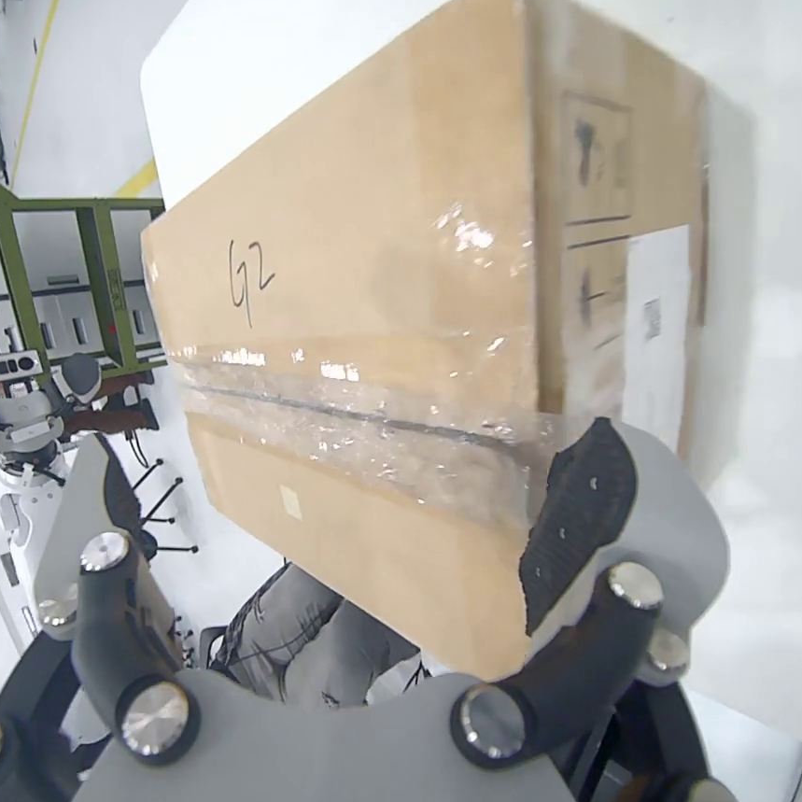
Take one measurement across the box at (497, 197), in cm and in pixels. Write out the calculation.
True span ≈ 21.5 cm
Opposite edges: (234, 160), (702, 226)
Apparent span = √((702 - 234)² + (226 - 160)²) = 473 px
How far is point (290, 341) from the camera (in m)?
0.213
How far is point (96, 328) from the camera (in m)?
1.871
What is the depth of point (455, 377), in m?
0.146
